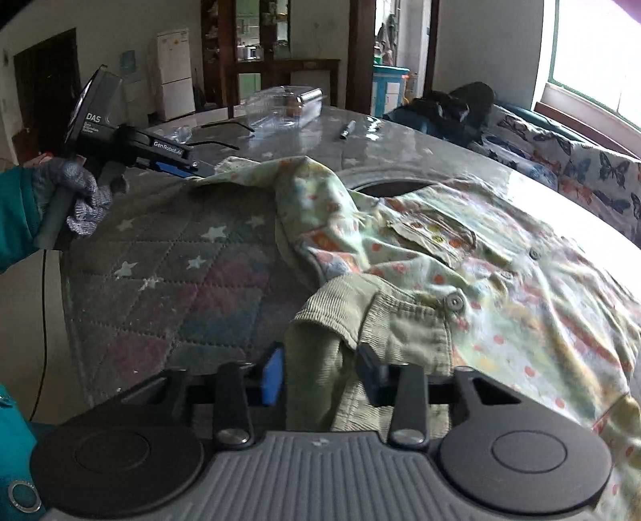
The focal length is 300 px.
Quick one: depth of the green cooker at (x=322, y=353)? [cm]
No green cooker in view, so I can't say.
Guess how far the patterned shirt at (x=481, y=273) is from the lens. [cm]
24.0 cm.
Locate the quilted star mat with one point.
(x=192, y=281)
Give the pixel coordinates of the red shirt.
I can't tell, because I don't see any red shirt.
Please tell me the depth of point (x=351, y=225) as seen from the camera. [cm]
That's 25.2 cm.
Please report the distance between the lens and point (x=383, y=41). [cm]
Looks like 302.0 cm.
